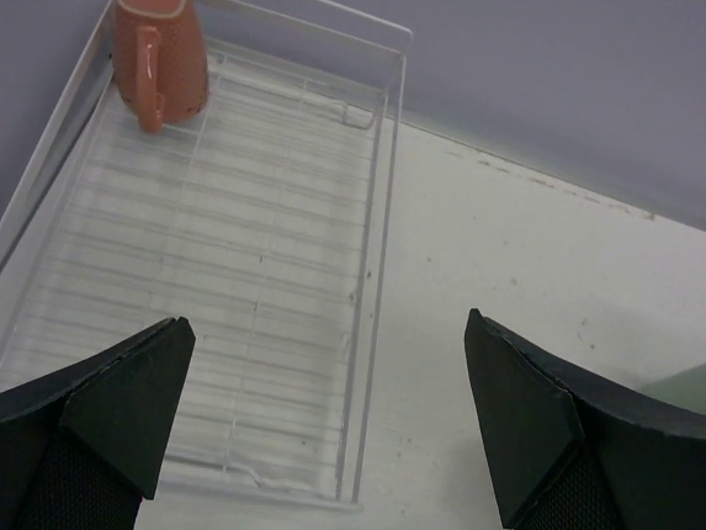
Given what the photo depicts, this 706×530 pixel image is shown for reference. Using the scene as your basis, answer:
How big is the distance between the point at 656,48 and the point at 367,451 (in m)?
0.47

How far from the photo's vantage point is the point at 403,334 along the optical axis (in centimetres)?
46.4

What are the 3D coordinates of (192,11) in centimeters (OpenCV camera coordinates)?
(-12.8, -20.1, 38.2)

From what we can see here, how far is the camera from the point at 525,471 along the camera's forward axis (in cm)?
9.7

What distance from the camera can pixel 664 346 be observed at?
0.53m

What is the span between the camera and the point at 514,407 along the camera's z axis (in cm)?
10.4

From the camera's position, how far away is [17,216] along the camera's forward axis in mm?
419

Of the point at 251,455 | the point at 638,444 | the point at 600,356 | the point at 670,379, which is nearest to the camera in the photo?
the point at 638,444

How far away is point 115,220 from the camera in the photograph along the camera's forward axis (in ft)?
1.44

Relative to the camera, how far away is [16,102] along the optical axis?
419 millimetres

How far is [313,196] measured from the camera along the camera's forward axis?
50.1 centimetres

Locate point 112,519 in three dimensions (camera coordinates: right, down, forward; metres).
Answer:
(-0.053, 0.056, 0.103)

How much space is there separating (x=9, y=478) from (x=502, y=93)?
1.903ft

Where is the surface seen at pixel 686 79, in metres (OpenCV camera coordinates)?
(0.341, -0.189, 0.491)

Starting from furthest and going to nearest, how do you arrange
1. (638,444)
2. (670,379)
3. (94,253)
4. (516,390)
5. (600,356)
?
(600,356) > (670,379) > (94,253) > (516,390) > (638,444)

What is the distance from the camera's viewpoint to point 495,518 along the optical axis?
0.41 meters

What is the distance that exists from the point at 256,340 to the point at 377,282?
0.13m

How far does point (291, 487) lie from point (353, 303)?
0.562 feet

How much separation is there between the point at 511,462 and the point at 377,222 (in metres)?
0.41

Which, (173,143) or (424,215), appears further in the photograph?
(424,215)

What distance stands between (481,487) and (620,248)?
1.111 ft

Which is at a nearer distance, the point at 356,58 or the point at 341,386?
the point at 341,386
